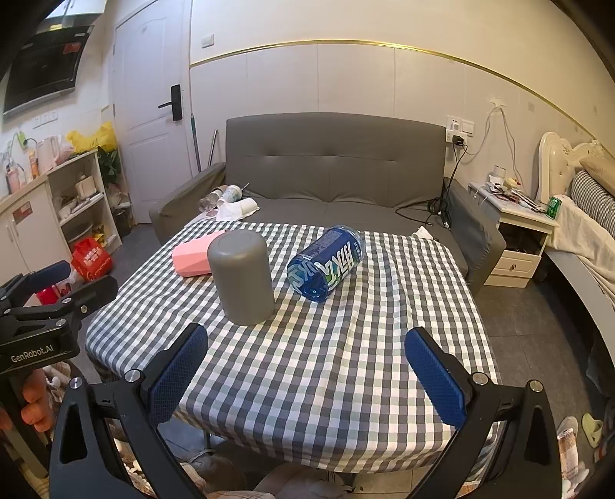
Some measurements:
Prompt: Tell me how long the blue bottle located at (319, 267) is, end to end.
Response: 0.120 m

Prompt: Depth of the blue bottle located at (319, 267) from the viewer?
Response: 0.276 m

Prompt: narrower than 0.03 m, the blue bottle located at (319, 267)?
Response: No

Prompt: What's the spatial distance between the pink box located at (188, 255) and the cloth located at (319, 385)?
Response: 0.259 m

